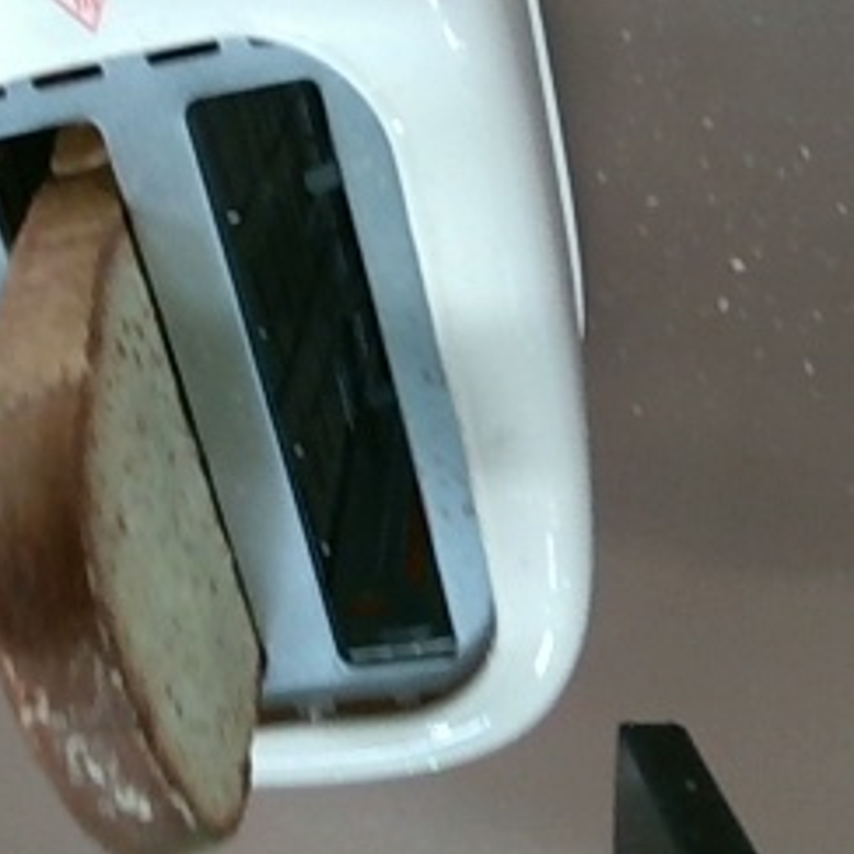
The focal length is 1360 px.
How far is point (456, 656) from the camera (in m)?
0.284
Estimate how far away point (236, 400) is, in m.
0.265
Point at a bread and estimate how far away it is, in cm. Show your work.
Location: (103, 575)
Edge pixels: (7, 281), (188, 848)
Apparent size = sqrt((188 - 7)**2 + (848 - 281)**2) = 595 px
Physical size ~ 9.7 cm
Distance from the camera = focal length * physical size / apparent size = 1360 * 9.7 / 595 = 22.2 cm
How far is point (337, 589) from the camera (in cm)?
28.2
